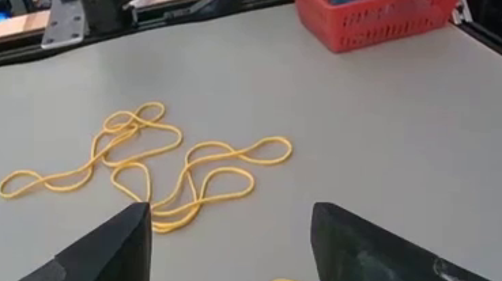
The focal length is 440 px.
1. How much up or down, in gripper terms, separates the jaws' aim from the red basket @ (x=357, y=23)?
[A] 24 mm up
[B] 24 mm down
A
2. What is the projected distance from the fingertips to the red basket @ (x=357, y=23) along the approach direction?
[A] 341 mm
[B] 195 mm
A
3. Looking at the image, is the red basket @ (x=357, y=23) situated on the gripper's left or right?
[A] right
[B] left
A
